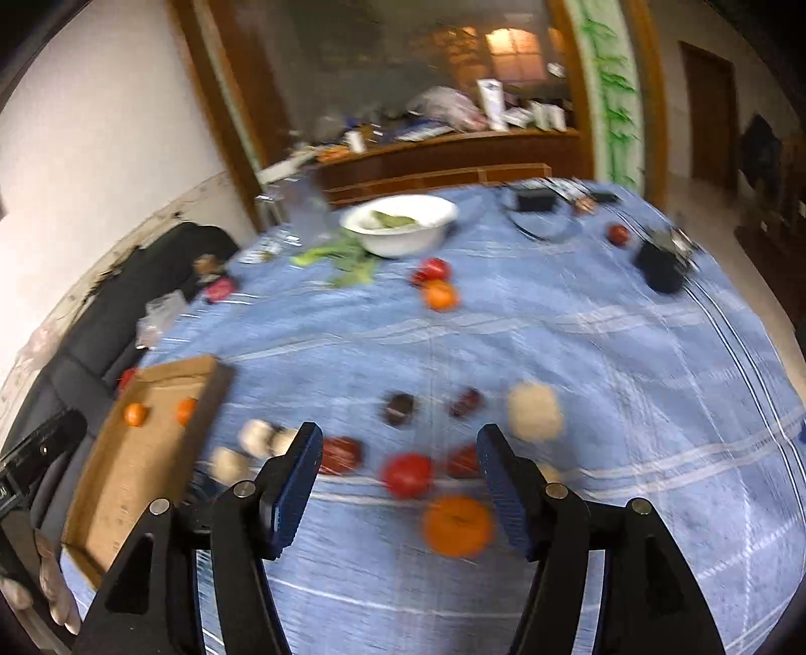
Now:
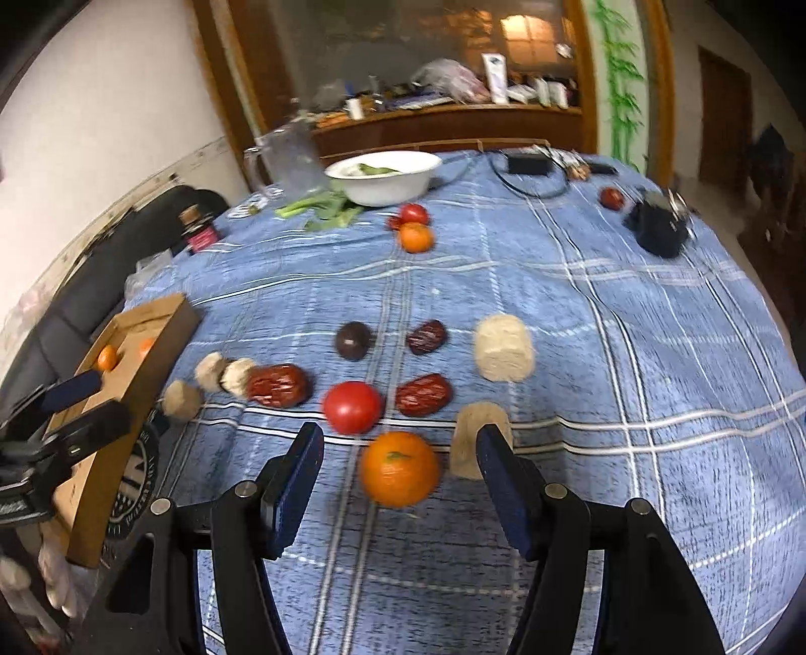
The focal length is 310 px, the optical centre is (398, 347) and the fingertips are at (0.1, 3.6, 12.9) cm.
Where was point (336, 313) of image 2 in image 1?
[376, 379]
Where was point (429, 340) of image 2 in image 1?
[469, 408]
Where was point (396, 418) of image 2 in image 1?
[448, 481]
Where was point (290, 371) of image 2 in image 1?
[344, 441]
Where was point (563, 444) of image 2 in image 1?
[584, 491]
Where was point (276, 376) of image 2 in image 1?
[329, 445]
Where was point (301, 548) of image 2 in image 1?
[371, 595]
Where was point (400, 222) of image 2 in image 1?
[424, 278]
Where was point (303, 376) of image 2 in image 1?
[356, 445]
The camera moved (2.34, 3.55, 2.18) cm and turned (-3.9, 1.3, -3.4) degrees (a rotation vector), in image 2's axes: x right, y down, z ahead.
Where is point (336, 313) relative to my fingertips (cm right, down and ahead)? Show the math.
Match in image 1: (376, 379)
Lens distortion: small
Corrected for the turn = (376, 379) rotated by (3.9, -1.3, 3.4) degrees = (368, 356)
Shift in y = 356 - 313 = 43 px
Pixels from centre = 356 - 347 = 9 px
Depth = (focal length * move down - pixels from centre * move ahead) / shift = (310 * 3.55 - 9 * 2.18) / 43 = (1100.5 - 19.62) / 43 = 1080.88 / 43 = 25.1 cm
Right of the camera = (x - centre x) * depth / focal length = (336 - 398) * 25.1 / 310 = -5.0 cm
Down from the camera = (y - centre y) * depth / focal length = (313 - 347) * 25.1 / 310 = -2.8 cm
From the fingertips = (right, down, depth) - fingertips = (-5.0, -2.8, 25.1) - (0.1, 3.6, 12.9) = (-5.1, -6.4, 12.2) cm
Between the fingers? no
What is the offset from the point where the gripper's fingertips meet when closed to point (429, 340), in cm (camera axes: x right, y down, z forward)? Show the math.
Match in image 1: (469, 408)
Lens distortion: small
Corrected for the turn = (469, 408) rotated by (3.9, -1.3, 3.4) degrees = (458, 390)
Shift in y = 390 - 340 = 50 px
Pixels from centre = 390 - 347 = 43 px
Depth = (focal length * move down - pixels from centre * move ahead) / shift = (310 * 3.55 - 43 * 2.18) / 50 = (1100.5 - 93.74) / 50 = 1006.76 / 50 = 20.1 cm
Right of the camera = (x - centre x) * depth / focal length = (429 - 398) * 20.1 / 310 = 2.0 cm
Down from the camera = (y - centre y) * depth / focal length = (340 - 347) * 20.1 / 310 = -0.5 cm
From the fingertips = (right, down, depth) - fingertips = (2.0, -0.5, 20.1) - (0.1, 3.6, 12.9) = (1.9, -4.1, 7.2) cm
Between the fingers? no
